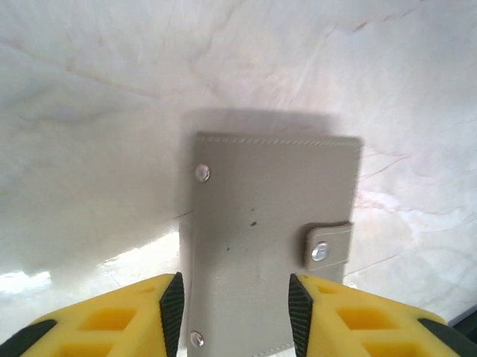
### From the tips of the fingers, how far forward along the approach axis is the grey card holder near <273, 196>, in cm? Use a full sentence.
The along-axis distance from the fingertips to the grey card holder near <273, 196> works out to 4 cm.

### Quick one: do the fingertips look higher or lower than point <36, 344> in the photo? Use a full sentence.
In the photo, the fingertips appear higher than point <36, 344>.

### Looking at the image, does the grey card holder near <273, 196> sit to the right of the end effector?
yes

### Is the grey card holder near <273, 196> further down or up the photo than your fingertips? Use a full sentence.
The grey card holder near <273, 196> is further up in the photo.

